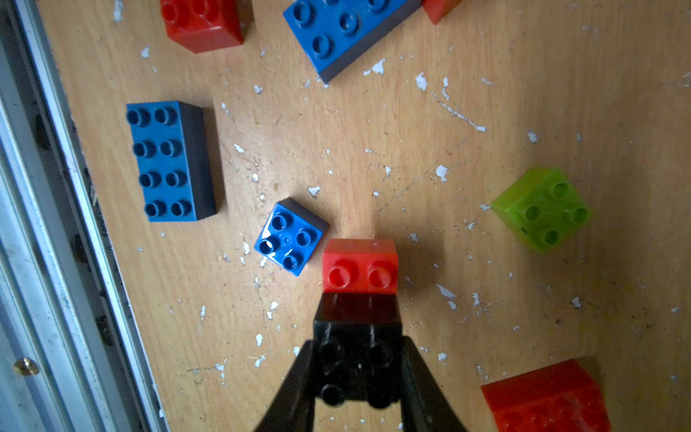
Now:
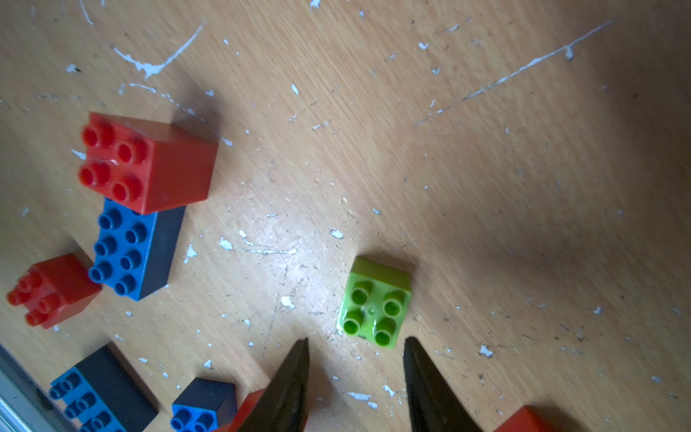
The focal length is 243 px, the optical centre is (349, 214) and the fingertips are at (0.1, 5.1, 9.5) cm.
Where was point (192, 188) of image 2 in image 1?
out of view
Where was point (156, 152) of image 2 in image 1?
out of view
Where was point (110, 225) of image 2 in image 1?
out of view
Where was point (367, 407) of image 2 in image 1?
[445, 305]
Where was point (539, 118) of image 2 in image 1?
out of view
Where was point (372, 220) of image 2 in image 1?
[570, 142]
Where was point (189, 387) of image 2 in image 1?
[282, 202]
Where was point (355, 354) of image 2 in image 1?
[469, 252]
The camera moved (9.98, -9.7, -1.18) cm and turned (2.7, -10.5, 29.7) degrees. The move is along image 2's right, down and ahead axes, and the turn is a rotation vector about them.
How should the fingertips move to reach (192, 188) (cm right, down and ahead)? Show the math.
Same point in image 1: out of view, so can't triangulate
Depth: about 12.5 cm
Right of the camera = (x - centre x) * depth / focal length = (192 - 349) * 12.5 / 243 = -8.1 cm
Down from the camera = (y - centre y) * depth / focal length = (188 - 214) * 12.5 / 243 = -1.3 cm
Offset = (right, down, depth) - fingertips = (-8.1, -1.3, 12.5) - (0.1, 5.1, 9.5) = (-8.2, -6.4, 3.0) cm
Would closing now pinch that exact spot? no
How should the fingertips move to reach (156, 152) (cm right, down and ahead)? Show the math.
Same point in image 1: out of view, so can't triangulate
Depth: about 9.8 cm
Right of the camera: about -7.9 cm
Down from the camera: about -2.3 cm
Offset = (right, down, depth) - fingertips = (-7.9, -2.3, 9.8) - (0.1, 5.1, 9.5) = (-8.0, -7.4, 0.3) cm
Would closing now pinch that exact spot? no
